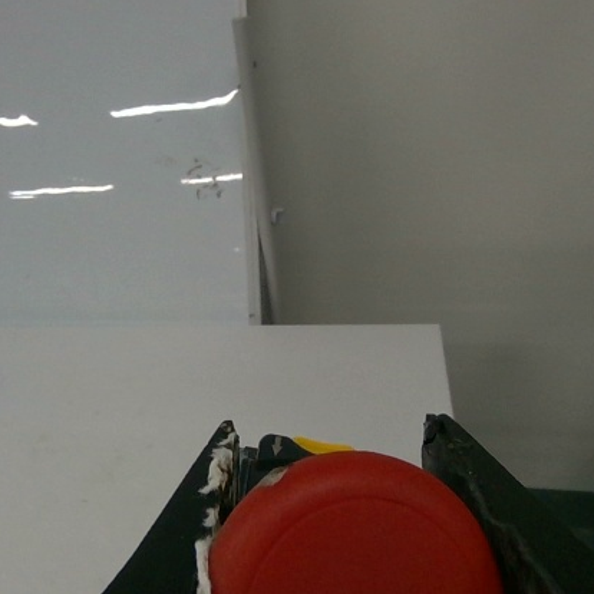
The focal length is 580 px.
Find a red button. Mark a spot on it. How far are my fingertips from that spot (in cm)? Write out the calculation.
Where the fingertips would meet: pixel (333, 439), depth ≈ 10.0 cm
Red button: pixel (359, 547), depth ≈ 6.7 cm
Ahead = object depth - fingertip depth = 6.7 - 10.0 = -3.3 cm
Right of the fingertips ≈ 0.0 cm
Down from the fingertips ≈ 0.5 cm
Distance = sqrt(ahead^2 + right^2 + down^2) = sqrt((-3.3)^2 + 0.0^2 + 0.5^2) = 3.3 cm
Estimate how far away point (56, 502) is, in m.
0.538
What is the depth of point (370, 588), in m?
0.064
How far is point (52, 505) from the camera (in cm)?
53.6
